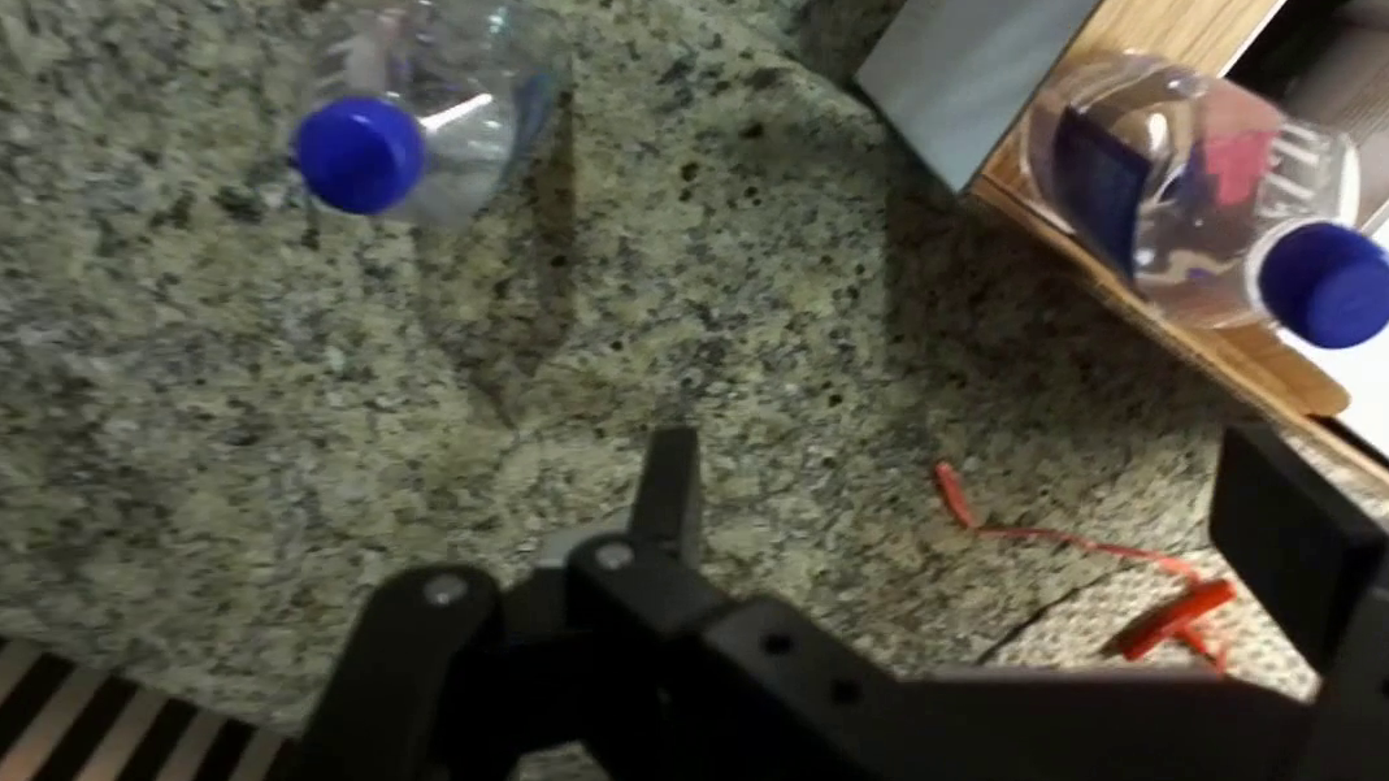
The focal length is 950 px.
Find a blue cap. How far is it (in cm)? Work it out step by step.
Location: (360, 152)
Edge pixels: (358, 96), (358, 213)
Size in the image = 213 - 96 = 117 px
Real size ≈ 3.1 cm
Distance from the camera = focal length × real size / size in the image = 950 × 3.1 / 117 = 25.2 cm
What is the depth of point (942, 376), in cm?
49.8
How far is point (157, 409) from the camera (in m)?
0.465
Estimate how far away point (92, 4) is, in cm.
38.7
